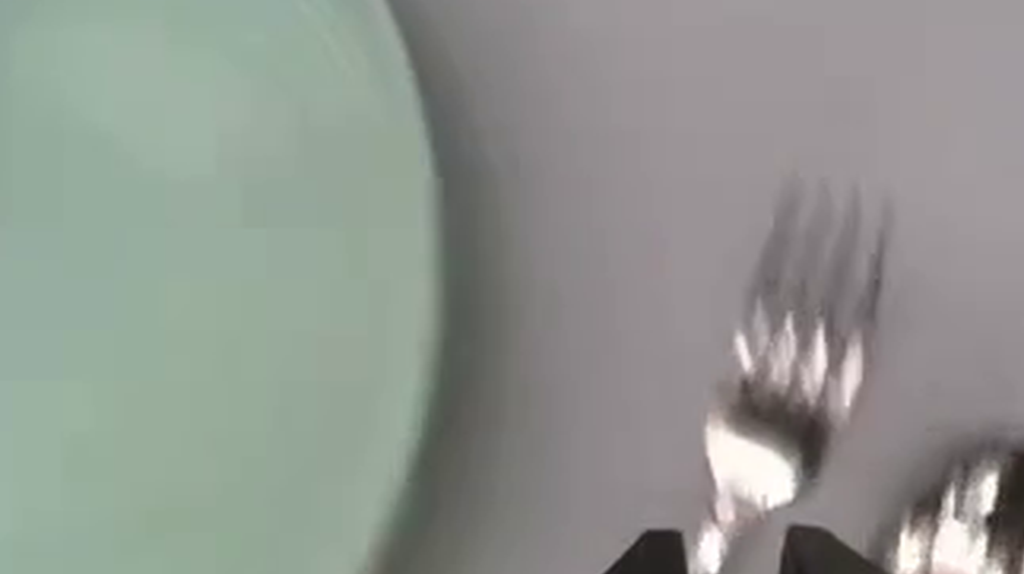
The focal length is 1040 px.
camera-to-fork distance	21 cm
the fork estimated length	7 cm
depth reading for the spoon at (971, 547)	20 cm
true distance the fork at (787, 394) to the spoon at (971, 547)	5 cm
